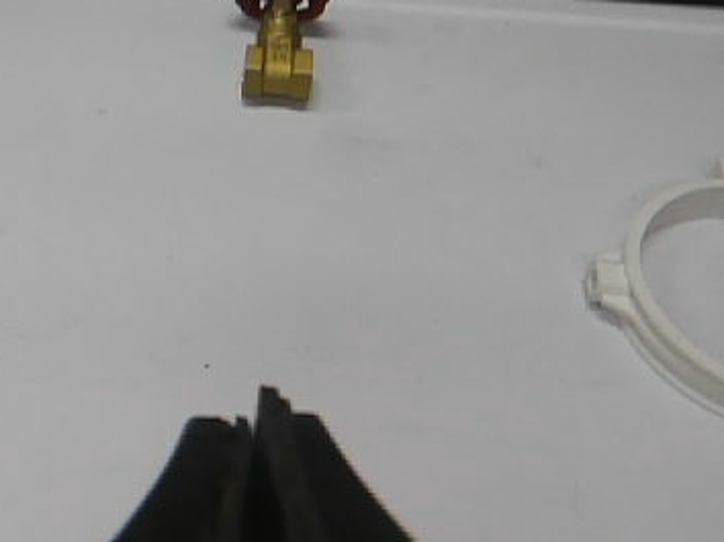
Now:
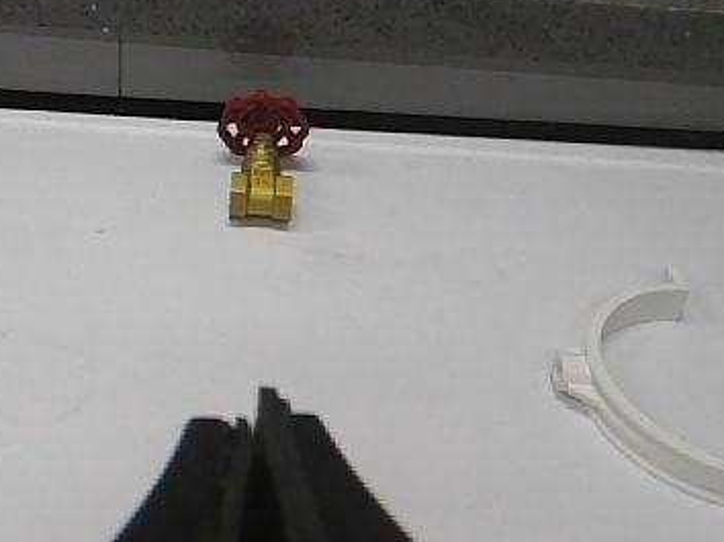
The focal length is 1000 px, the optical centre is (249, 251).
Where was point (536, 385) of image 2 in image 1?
[569, 294]
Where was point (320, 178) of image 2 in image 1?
[343, 47]
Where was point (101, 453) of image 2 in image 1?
[104, 369]
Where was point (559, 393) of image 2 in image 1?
[592, 303]
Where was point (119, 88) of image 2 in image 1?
out of view
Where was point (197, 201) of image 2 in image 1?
[208, 74]
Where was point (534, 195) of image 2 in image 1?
[579, 65]
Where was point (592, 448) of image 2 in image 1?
[623, 366]
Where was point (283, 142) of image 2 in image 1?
[303, 5]
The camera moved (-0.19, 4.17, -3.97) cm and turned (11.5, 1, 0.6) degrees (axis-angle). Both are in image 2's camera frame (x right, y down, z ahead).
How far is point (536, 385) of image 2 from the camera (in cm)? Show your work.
Match in image 1: (569, 294)
Lens distortion: small
With the camera's turn undone = (569, 294) rotated by (-11.5, -1, -0.6) degrees = (560, 495)
Parallax in y = 495 − 385 = 110 px
Pixels from centre = 495 − 251 = 244 px
Depth = (focal length × move down − pixels from centre × move ahead) ÷ parallax = (1000 × 4.17 − 244 × (-3.97)) ÷ 110 = (4170 − (-968.68)) ÷ 110 = 5138.68 ÷ 110 = 46.7 cm
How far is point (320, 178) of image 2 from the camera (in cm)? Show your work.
Match in image 1: (343, 47)
Lens distortion: small
With the camera's turn undone = (343, 47) rotated by (-11.5, -1, -0.6) degrees = (323, 250)
Parallax in y = 250 − 178 = 72 px
Pixels from centre = 250 − 251 = -1 px
Depth = (focal length × move down − pixels from centre × move ahead) ÷ parallax = (1000 × 4.17 − (-1) × (-3.97)) ÷ 72 = (4170 − 3.97) ÷ 72 = 4166.03 ÷ 72 = 57.9 cm
